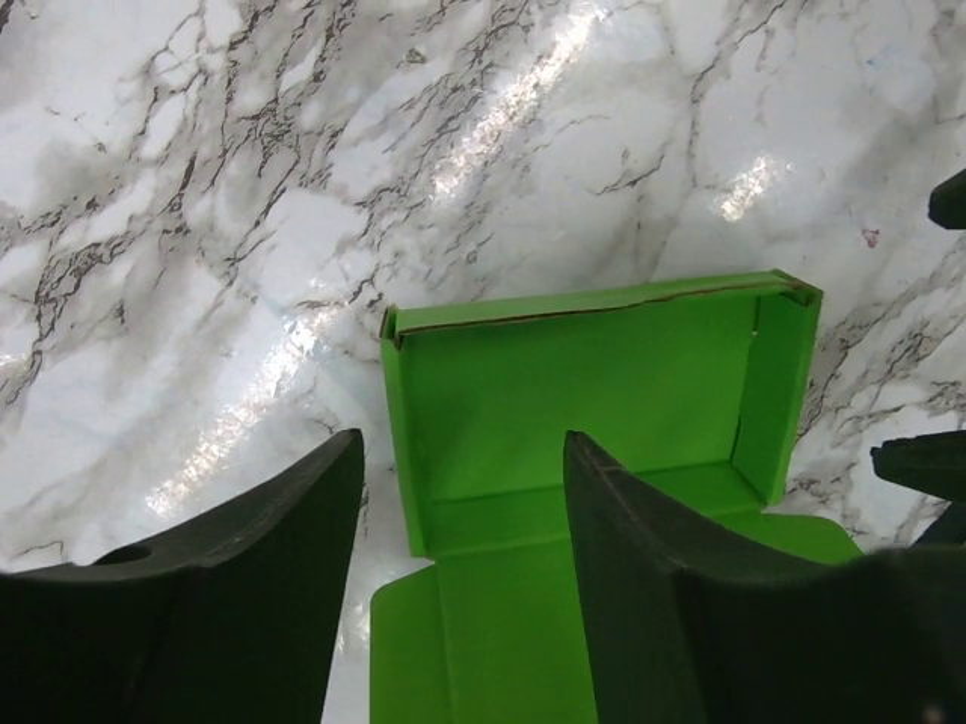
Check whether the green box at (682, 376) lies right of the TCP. Yes.
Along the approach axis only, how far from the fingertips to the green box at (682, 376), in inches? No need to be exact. 2
